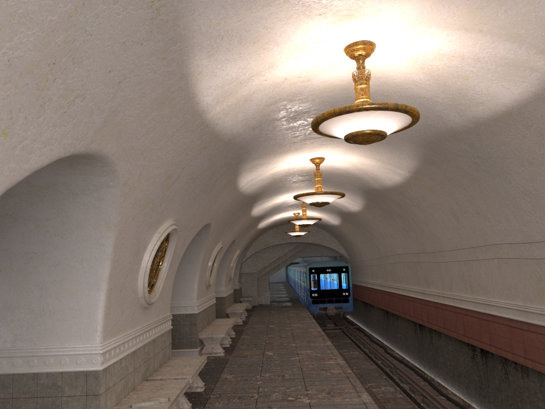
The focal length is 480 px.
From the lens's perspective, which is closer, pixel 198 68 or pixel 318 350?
pixel 198 68

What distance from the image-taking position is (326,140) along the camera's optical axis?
8043 mm

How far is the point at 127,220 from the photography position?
5.01 meters

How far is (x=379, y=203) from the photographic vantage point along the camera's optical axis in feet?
39.6

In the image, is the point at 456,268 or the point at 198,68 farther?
the point at 456,268

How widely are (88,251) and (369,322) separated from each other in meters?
17.2

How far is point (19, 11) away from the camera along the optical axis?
2128 mm

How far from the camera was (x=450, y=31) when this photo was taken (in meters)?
4.21

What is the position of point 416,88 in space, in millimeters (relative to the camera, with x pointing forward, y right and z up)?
(5507, 1653, 1333)

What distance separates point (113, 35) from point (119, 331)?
12.4ft

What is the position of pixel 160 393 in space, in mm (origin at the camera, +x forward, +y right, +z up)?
(5726, -1329, -2248)

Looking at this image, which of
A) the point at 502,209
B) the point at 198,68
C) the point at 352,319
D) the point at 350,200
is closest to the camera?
the point at 198,68

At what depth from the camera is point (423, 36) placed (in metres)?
4.37

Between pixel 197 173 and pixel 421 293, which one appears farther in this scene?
pixel 421 293

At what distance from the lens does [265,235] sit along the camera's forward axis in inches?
930

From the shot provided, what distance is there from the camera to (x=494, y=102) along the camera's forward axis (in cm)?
515

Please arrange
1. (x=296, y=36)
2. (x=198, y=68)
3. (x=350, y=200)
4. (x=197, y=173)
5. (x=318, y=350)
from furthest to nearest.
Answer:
(x=350, y=200)
(x=318, y=350)
(x=197, y=173)
(x=296, y=36)
(x=198, y=68)

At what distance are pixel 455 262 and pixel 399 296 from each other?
5240 mm

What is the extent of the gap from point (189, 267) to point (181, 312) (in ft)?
3.36

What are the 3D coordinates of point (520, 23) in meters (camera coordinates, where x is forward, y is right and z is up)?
(3.83, 1.98, 1.45)

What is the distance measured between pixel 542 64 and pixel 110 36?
3603 millimetres

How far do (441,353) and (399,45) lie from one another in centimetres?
902

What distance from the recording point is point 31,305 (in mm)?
4977
